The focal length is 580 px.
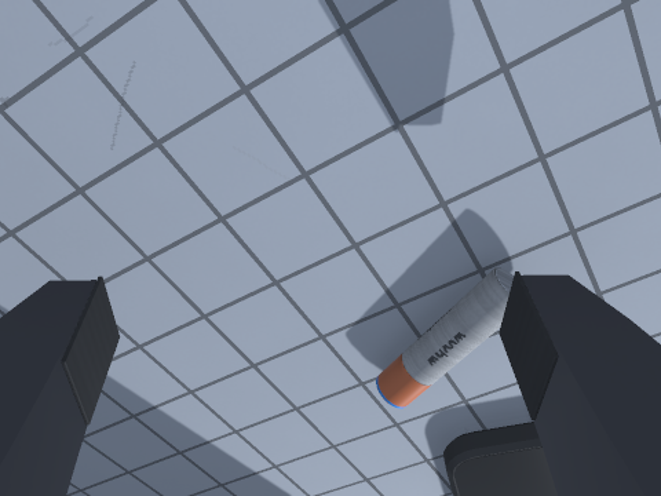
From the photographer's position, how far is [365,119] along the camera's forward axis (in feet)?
0.36

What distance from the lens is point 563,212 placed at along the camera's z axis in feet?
0.41

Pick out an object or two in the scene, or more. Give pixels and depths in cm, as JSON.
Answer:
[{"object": "battery", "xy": [446, 341], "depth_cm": 13.5}]

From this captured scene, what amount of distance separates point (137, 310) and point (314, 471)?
0.08 m

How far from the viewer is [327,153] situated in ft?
0.38

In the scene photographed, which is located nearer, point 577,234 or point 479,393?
point 577,234

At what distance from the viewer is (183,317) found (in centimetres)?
14.2

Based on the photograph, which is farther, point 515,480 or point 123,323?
point 515,480

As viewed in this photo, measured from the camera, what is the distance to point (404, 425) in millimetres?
170

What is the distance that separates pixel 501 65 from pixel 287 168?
0.04 metres

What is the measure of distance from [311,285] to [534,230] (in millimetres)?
51

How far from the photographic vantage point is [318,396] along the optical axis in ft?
0.53

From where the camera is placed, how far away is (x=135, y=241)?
0.13 metres

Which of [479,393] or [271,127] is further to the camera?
[479,393]

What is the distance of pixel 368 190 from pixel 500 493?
112 millimetres

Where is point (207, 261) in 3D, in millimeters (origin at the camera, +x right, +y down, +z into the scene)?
(-28, 3, 131)

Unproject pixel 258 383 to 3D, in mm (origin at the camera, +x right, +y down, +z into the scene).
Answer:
(-20, 37, 158)

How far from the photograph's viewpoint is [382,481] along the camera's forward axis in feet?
0.61
